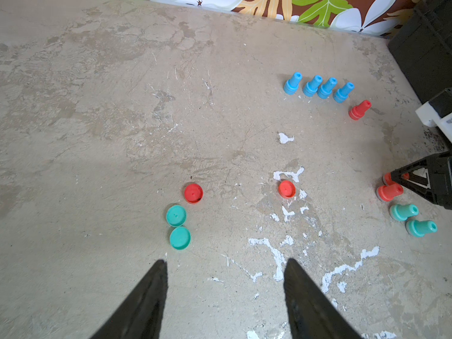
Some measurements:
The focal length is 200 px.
Estimate the straight-line distance from the gripper tips to the teal stamps. -> Approx. 38 cm.
